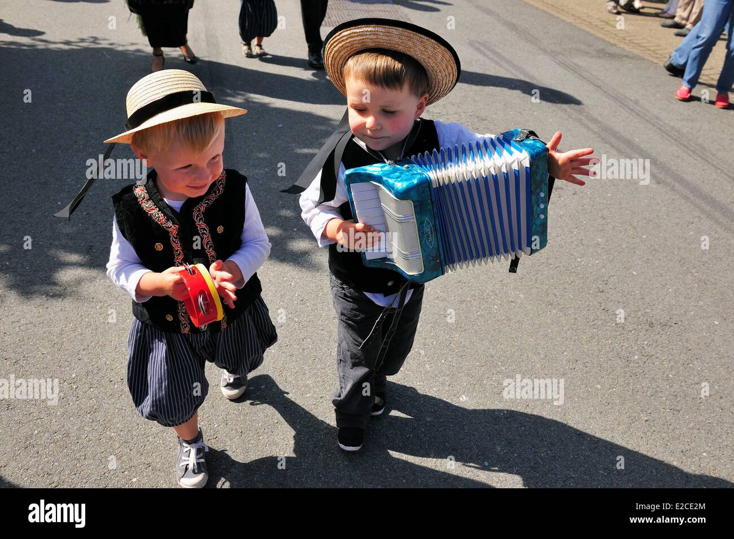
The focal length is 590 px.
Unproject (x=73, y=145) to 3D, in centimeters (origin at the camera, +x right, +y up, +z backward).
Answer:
(-253, 107, -509)

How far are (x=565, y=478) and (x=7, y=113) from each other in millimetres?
5649

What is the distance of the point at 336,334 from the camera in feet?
11.3

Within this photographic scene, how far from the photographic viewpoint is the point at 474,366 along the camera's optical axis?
10.9 feet

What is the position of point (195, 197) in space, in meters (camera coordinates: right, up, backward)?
(-0.63, 0.26, -2.16)

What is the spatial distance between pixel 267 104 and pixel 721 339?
15.3ft

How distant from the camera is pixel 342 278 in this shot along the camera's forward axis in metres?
2.47

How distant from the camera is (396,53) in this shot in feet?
7.09

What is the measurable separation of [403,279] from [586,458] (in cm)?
130

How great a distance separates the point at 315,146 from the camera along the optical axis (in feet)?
17.8

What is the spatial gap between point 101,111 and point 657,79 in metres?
6.67

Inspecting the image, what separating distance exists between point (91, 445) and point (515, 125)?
199 inches

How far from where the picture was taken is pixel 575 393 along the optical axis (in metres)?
3.19

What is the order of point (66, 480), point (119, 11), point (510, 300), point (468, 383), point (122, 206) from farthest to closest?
1. point (119, 11)
2. point (510, 300)
3. point (468, 383)
4. point (66, 480)
5. point (122, 206)

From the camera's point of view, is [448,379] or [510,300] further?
[510,300]

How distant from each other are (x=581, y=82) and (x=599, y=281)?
4331mm

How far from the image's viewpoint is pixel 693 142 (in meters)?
6.14

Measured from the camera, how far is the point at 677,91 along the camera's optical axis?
23.9 ft

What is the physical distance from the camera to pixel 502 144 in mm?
2188

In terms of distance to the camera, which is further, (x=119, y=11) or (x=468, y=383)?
(x=119, y=11)

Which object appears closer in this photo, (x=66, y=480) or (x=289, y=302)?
(x=66, y=480)

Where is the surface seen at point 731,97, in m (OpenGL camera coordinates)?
(4.48, 2.12, -7.27)

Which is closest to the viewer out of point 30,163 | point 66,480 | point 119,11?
point 66,480
